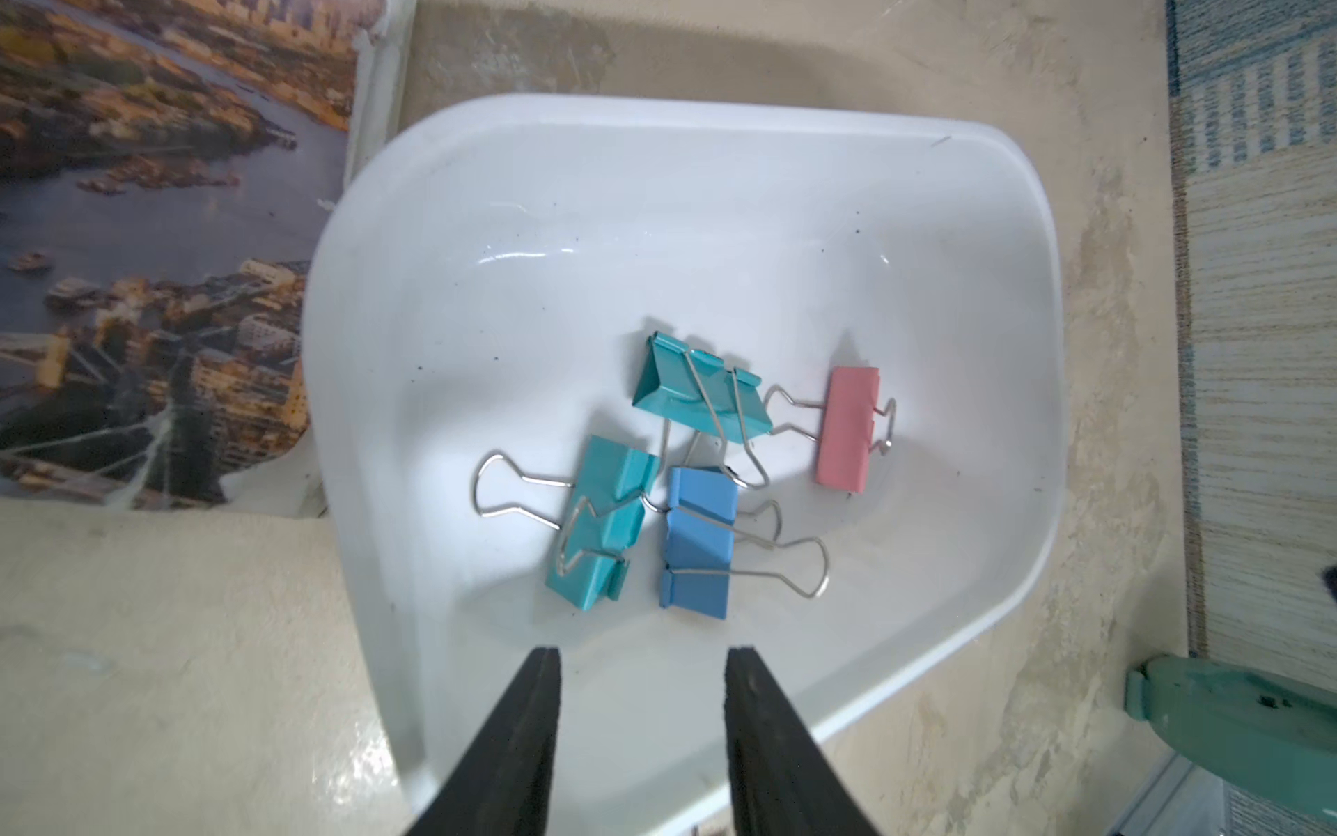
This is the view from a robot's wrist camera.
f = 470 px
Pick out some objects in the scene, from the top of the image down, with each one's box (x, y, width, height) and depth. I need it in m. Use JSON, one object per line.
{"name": "city photo print", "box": [0, 0, 384, 509], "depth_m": 0.106}
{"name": "white plastic bin", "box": [304, 95, 762, 739], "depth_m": 0.149}
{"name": "blue binder clip", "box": [632, 332, 141, 156], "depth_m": 0.165}
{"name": "pink binder clip", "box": [765, 367, 131, 126], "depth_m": 0.207}
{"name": "blue binder clip", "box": [471, 435, 188, 175], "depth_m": 0.157}
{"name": "blue binder clip", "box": [660, 467, 169, 152], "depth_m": 0.177}

